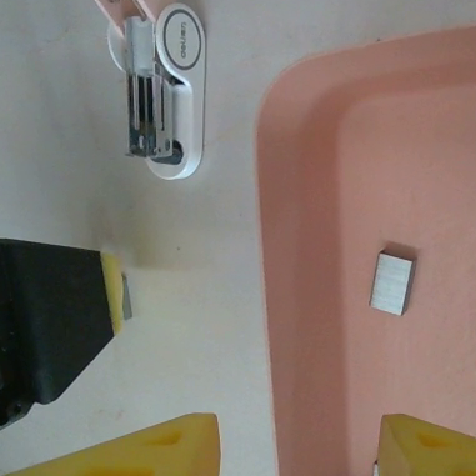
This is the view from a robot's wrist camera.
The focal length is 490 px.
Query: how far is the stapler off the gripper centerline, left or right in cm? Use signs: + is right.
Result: -5.3
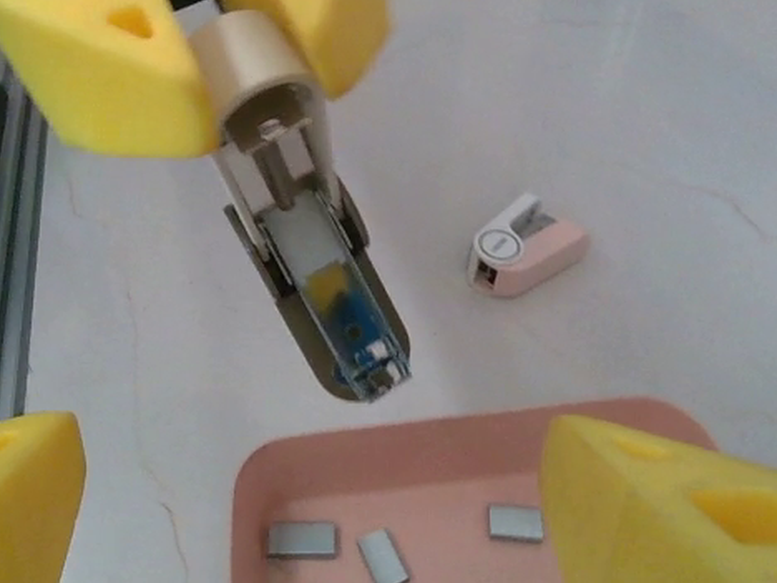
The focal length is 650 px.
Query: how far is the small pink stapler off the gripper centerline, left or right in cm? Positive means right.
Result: +11.3
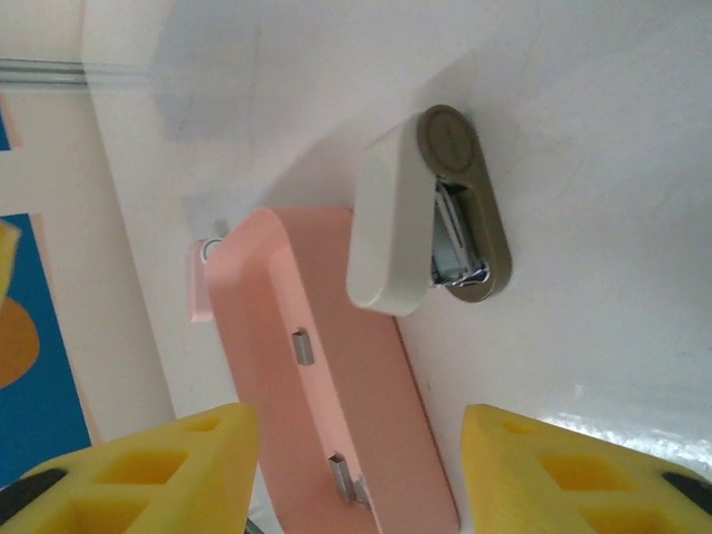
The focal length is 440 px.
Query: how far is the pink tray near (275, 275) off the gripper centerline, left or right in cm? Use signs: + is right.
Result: -5.5
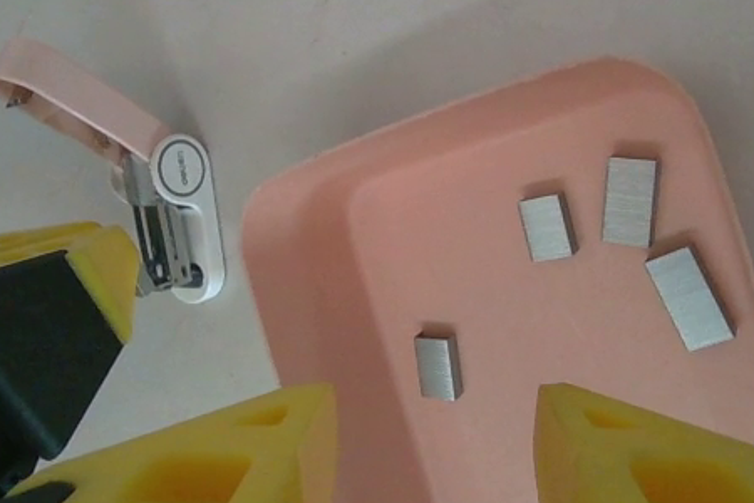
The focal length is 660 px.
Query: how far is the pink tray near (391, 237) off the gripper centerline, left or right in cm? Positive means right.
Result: -1.4
